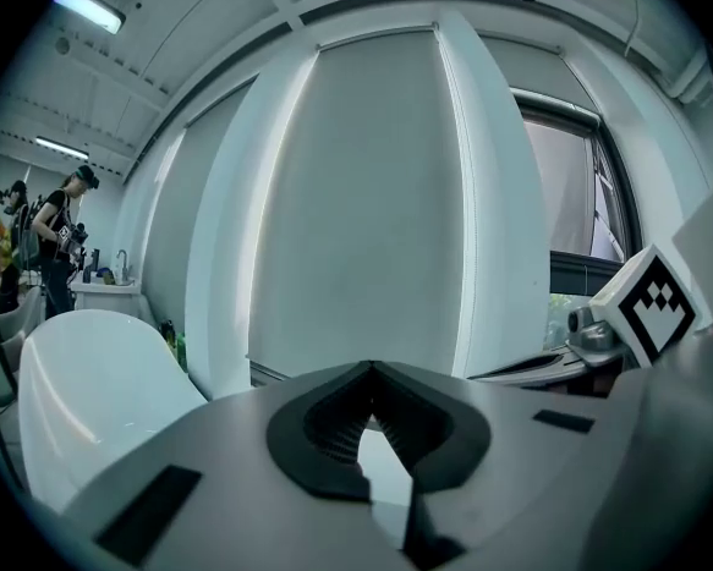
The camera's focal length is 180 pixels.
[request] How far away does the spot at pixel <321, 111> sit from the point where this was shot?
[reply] I'd say 61.6 cm.
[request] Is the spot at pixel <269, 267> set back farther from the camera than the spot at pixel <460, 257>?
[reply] yes
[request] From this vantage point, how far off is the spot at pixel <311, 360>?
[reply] 58.5 cm or so.
